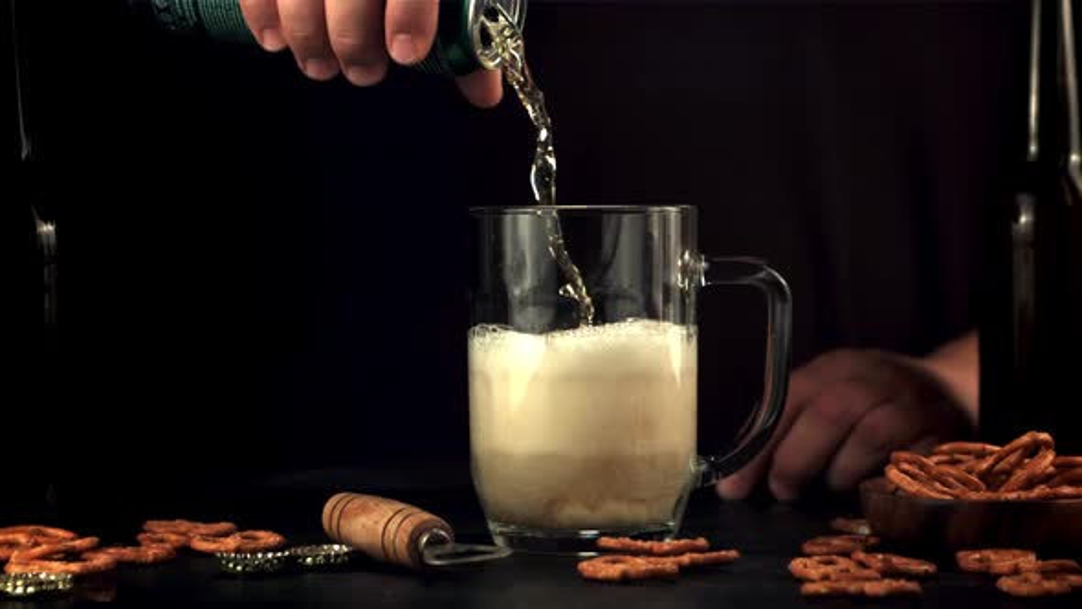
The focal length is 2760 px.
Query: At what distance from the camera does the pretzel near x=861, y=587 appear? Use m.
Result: That's 1.00 metres.
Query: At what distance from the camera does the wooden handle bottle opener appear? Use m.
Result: That's 1.03 metres.
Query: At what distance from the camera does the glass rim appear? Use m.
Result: That's 1.06 metres.
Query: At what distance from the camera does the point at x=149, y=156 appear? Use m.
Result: That's 1.46 metres.
